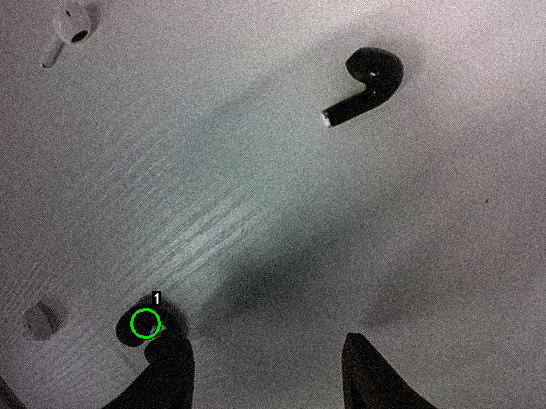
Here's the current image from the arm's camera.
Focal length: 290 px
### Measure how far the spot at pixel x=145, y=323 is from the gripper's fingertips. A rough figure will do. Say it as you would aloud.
five centimetres

